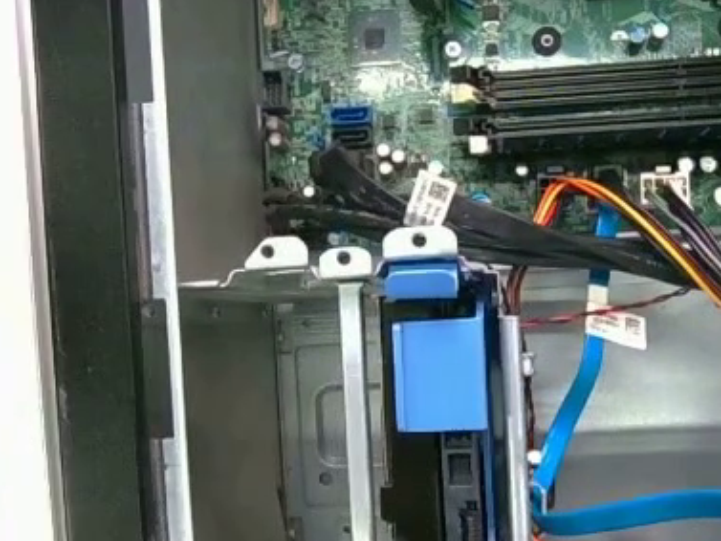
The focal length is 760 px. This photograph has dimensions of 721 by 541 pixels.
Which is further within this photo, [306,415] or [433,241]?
[306,415]

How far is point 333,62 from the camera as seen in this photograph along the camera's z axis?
33.2cm

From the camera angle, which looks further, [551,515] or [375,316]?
[551,515]

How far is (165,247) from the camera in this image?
17.9cm

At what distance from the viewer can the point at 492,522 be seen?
0.591 feet

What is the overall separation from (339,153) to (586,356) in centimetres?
11.2

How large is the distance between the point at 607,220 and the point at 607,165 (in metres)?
0.04

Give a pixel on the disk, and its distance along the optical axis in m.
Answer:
(438, 358), 0.176 m

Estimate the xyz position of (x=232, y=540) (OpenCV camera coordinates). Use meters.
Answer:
(-0.042, 0.090, 0.250)

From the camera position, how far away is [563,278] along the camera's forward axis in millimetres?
322

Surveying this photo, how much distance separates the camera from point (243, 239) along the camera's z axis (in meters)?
0.28

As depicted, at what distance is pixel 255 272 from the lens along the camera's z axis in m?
0.19

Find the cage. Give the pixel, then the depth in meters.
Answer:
(350, 450), 0.182 meters

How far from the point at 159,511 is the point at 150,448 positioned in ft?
0.05

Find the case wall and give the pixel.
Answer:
(81, 354)

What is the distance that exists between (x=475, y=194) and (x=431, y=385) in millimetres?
156

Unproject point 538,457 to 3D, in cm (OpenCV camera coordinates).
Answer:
(6.1, 6.4, 25.1)

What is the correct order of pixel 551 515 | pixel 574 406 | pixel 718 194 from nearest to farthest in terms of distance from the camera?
pixel 551 515 < pixel 574 406 < pixel 718 194

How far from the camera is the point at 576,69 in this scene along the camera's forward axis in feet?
1.01

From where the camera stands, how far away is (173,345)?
0.18 m
